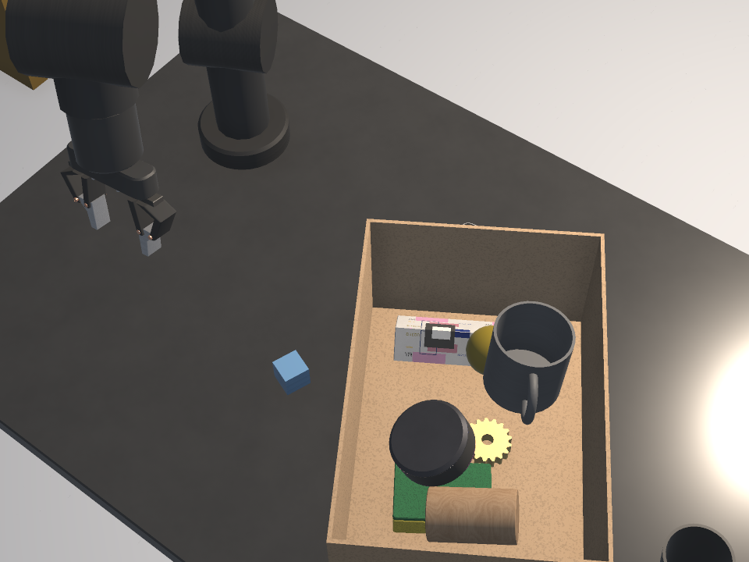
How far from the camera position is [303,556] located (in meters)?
1.227

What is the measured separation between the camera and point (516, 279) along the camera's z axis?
1.335 meters

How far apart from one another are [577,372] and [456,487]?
0.837ft

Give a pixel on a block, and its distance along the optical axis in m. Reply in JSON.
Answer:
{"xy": [291, 372], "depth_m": 1.324}

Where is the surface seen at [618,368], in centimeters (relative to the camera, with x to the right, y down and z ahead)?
(28.6, 10.3, 135.6)

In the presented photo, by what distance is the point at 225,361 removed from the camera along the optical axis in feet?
4.495

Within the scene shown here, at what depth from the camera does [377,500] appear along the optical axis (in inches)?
49.60

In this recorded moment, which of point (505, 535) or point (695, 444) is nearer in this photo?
point (505, 535)

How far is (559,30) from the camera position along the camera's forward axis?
8.611 feet

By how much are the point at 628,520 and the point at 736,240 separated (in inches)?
45.76

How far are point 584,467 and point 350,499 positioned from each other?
25.8cm

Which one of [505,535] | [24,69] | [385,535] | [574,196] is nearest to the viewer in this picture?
[24,69]

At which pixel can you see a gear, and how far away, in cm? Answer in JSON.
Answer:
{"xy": [497, 441], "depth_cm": 128.4}

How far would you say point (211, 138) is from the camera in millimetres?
1532

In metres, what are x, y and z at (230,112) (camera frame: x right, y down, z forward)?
(-0.186, -0.217, 1.490)

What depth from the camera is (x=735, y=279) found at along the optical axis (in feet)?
4.688

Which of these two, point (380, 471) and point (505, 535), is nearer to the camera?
point (505, 535)

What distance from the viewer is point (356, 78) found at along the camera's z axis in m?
1.642

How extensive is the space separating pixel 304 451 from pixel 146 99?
603 mm
